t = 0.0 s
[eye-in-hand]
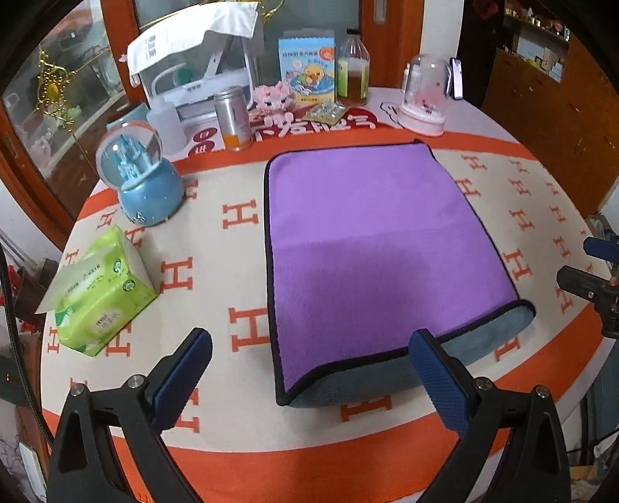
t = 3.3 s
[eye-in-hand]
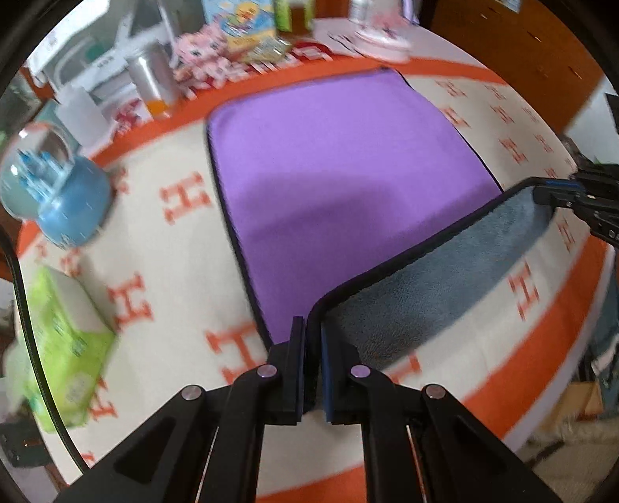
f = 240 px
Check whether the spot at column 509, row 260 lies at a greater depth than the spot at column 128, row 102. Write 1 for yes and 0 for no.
0
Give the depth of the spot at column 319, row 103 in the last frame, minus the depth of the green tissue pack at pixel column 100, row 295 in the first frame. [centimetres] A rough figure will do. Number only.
7
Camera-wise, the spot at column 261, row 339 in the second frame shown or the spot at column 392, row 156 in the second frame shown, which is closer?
spot at column 261, row 339 in the second frame shown
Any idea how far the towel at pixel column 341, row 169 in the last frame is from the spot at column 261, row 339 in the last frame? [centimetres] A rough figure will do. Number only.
16
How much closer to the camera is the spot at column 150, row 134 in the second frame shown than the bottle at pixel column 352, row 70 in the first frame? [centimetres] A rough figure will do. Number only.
18
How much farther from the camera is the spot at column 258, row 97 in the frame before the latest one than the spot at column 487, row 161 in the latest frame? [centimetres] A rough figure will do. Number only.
17
